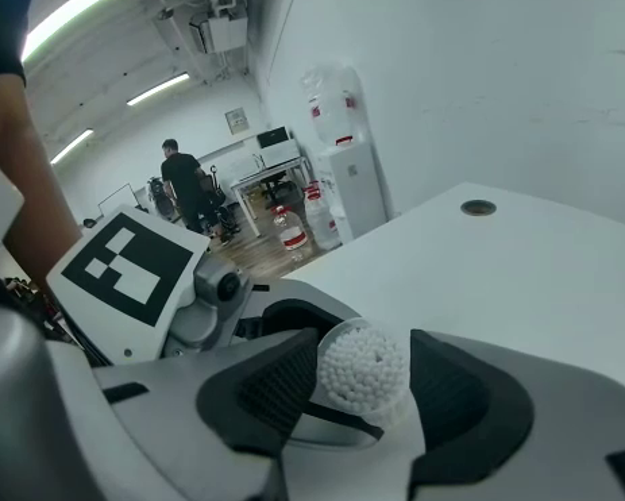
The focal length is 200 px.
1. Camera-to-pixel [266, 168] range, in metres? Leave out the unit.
2.53
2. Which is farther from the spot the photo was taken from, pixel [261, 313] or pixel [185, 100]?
pixel [185, 100]
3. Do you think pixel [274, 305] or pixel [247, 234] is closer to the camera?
pixel [274, 305]
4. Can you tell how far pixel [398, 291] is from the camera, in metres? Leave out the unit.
0.24
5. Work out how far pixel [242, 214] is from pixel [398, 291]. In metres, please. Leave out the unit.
4.39
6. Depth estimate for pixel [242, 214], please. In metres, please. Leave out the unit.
4.26
